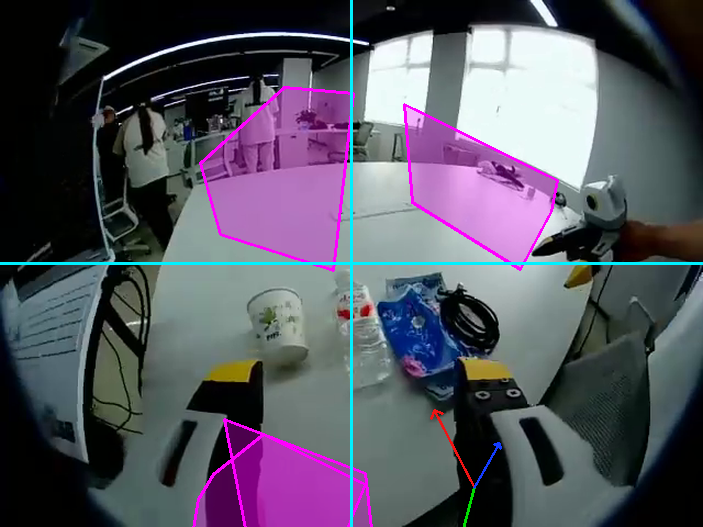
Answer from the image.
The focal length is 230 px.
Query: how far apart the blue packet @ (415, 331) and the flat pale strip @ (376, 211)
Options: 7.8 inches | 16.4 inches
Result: 16.4 inches
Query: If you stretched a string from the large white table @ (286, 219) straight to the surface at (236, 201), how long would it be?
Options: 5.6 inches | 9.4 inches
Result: 9.4 inches
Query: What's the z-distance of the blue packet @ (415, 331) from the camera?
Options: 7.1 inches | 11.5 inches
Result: 11.5 inches
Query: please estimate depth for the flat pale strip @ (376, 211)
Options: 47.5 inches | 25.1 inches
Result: 25.1 inches
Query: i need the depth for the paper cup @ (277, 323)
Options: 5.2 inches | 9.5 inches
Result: 9.5 inches
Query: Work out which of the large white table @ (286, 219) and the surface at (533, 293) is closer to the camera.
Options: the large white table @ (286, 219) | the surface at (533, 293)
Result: the surface at (533, 293)
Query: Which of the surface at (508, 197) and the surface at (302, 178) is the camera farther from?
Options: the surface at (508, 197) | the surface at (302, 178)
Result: the surface at (508, 197)
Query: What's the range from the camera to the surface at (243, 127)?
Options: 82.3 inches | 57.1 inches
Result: 82.3 inches
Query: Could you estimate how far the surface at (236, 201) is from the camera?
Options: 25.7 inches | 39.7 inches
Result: 25.7 inches
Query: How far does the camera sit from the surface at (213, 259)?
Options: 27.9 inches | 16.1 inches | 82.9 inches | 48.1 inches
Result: 16.1 inches
